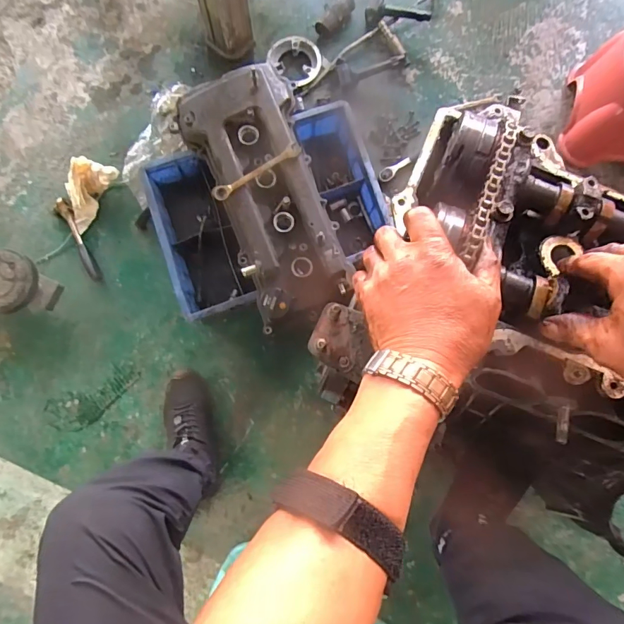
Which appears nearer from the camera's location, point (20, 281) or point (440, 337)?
point (440, 337)

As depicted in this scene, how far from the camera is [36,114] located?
919 mm

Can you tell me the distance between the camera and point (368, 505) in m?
0.21

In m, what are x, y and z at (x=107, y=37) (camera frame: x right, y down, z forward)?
(-0.461, -0.618, 0.944)

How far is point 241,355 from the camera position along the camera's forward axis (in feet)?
2.90

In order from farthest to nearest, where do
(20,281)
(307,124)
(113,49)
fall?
(113,49) → (307,124) → (20,281)

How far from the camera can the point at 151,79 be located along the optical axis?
939mm

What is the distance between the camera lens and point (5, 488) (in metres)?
0.84

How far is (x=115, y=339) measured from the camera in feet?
2.90

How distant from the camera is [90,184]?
2.861ft

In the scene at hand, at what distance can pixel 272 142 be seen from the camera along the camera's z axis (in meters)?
0.75

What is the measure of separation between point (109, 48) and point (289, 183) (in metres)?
0.59

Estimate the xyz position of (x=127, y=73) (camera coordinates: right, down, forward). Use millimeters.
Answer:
(-415, -537, 941)

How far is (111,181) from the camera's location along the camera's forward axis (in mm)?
888

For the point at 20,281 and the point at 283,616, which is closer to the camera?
the point at 283,616

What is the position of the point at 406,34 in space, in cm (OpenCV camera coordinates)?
(20.7, -60.7, 91.4)

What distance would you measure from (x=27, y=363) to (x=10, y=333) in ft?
0.24

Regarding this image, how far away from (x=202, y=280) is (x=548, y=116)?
809mm

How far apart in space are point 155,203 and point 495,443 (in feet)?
2.30

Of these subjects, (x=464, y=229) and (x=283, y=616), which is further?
(x=464, y=229)

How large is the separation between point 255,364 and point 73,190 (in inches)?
20.48

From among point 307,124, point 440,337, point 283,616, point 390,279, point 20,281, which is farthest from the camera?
point 307,124

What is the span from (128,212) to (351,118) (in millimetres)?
508
